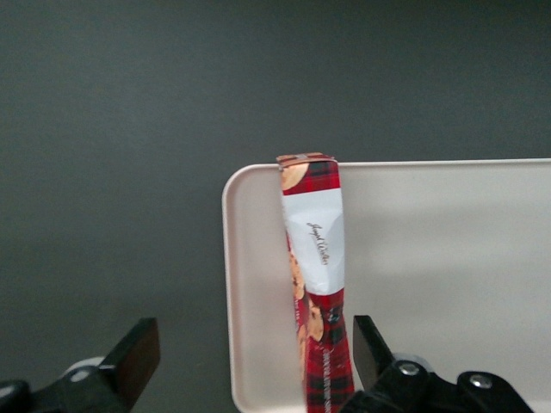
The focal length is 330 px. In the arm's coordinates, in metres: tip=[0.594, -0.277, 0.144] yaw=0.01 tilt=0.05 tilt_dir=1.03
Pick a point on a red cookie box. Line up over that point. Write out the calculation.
Red cookie box: pixel (317, 283)
Spot straight below the gripper: (259, 253)
Offset right in the image ≈ 0.040 m
Offset up in the image ≈ -0.002 m
Image right, in the arm's axes = (cos(yaw), sin(yaw)) = (cos(0.01), sin(0.01)) = (1.000, 0.010)
Image up, in the arm's axes = (-sin(yaw), cos(yaw)) = (-0.010, 1.000)
Move = offset right × image right + offset up × image up = 0.040 × (1.000, 0.010) + (-0.002) × (-0.010, 1.000) = (0.040, -0.002) m
Target = tip + move = (0.594, -0.277) + (0.040, -0.002) = (0.634, -0.279) m
Length of the move = √(0.040² + (-0.002)²) = 0.040 m
Already lined up (within 0.02 m)? 0.040 ≥ 0.02, so no
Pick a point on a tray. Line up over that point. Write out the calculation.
Tray: pixel (447, 283)
Spot straight below the gripper: (259, 253)
Offset right in the image ≈ 0.173 m
Offset up in the image ≈ -0.033 m
Image right, in the arm's axes = (cos(yaw), sin(yaw)) = (cos(0.01), sin(0.01)) = (1.000, 0.010)
Image up, in the arm's axes = (-sin(yaw), cos(yaw)) = (-0.010, 1.000)
Move = offset right × image right + offset up × image up = 0.173 × (1.000, 0.010) + (-0.033) × (-0.010, 1.000) = (0.173, -0.031) m
Target = tip + move = (0.594, -0.277) + (0.173, -0.031) = (0.767, -0.308) m
Length of the move = √(0.173² + (-0.031)²) = 0.176 m
Already lined up (within 0.02 m)? 0.176 ≥ 0.02, so no
